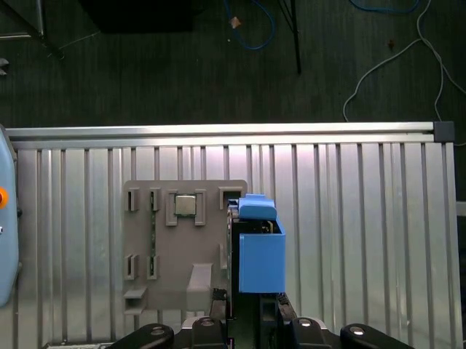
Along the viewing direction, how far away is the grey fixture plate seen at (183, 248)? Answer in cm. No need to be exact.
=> Somewhere near 48 cm.
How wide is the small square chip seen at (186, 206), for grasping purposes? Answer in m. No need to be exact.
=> Approximately 0.03 m.
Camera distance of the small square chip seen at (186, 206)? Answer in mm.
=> Somewhere near 472 mm.
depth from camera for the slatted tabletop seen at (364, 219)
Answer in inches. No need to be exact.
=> Estimated at 20 in.
